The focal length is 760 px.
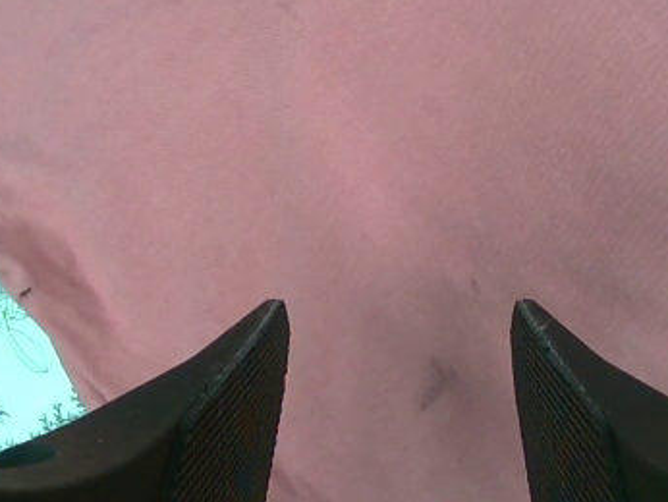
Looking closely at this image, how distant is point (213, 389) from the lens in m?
0.100

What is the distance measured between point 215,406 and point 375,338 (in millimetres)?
115

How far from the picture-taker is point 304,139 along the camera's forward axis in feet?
0.710

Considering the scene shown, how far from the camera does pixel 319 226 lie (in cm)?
21.5

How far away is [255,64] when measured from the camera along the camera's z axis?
223 millimetres

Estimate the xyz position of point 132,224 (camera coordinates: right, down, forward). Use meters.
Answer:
(-0.062, -0.008, 0.243)

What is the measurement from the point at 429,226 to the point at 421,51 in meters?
0.047

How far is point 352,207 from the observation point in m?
0.211

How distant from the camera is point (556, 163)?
186mm

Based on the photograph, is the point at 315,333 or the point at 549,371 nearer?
the point at 549,371

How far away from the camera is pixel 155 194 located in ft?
0.783

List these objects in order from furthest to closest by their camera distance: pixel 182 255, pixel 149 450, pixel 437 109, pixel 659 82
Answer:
pixel 182 255
pixel 437 109
pixel 659 82
pixel 149 450

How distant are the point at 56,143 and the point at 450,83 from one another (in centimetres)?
13.4

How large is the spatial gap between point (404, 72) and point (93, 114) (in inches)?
4.18

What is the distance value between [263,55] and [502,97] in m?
0.073

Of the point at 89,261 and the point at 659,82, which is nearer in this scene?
the point at 659,82

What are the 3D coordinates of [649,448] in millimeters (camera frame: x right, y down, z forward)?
(32, 20, 76)

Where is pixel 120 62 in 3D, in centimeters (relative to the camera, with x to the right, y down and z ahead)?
(-6.7, -6.0, 24.4)

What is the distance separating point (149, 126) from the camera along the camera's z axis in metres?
0.239

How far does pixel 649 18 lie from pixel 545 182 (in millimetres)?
47

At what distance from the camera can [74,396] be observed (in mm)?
255

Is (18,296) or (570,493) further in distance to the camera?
(18,296)

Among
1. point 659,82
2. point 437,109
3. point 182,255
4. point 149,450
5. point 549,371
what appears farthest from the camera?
point 182,255
